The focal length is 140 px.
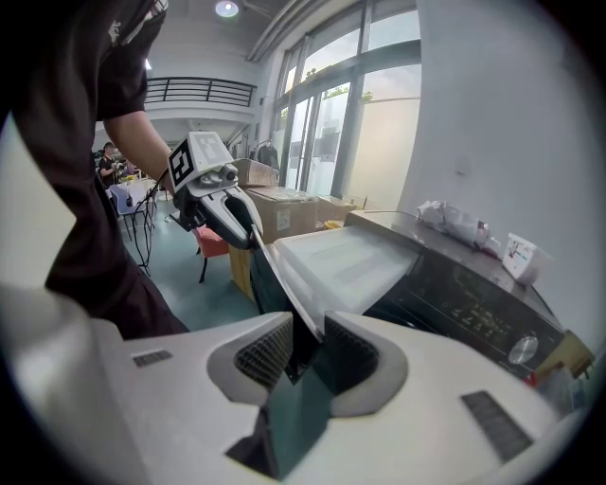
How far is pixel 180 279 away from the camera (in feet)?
3.26

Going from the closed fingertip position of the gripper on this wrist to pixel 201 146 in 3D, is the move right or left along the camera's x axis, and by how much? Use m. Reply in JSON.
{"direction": "left", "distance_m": 0.144}

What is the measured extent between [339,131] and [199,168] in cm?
207.7

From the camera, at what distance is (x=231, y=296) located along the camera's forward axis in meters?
0.99

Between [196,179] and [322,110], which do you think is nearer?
[196,179]

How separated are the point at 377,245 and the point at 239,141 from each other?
522.1 cm

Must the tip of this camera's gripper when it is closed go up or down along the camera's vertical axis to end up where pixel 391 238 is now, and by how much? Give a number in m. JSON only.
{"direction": "up", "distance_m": 0.059}

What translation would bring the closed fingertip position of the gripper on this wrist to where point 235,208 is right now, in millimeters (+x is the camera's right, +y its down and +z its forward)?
(-126, -112, 134)

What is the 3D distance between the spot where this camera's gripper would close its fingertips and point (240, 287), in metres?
1.13

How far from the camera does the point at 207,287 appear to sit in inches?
39.62

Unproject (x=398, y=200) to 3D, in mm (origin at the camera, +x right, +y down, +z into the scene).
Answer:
(883, -402, 1246)

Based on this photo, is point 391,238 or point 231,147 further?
point 231,147

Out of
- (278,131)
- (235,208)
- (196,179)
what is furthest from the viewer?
(278,131)

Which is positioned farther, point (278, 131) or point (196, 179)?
point (278, 131)

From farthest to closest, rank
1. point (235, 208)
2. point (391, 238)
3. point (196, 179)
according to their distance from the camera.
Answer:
1. point (391, 238)
2. point (235, 208)
3. point (196, 179)

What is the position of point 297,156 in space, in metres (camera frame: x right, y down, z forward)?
(-0.195, -1.530, 2.365)

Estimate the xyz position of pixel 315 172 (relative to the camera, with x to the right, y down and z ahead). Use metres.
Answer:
(0.114, -1.068, 2.106)

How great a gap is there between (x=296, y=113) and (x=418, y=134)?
2.45m

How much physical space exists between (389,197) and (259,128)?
3.45 m

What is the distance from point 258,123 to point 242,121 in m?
0.72

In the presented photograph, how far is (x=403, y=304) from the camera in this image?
26.0cm

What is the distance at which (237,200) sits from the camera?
231mm

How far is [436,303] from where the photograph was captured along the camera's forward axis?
0.20 metres

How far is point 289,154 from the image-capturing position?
2.56m

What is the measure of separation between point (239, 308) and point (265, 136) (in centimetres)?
378.2

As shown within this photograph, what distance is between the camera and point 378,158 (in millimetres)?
1314

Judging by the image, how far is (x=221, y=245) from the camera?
1017 mm
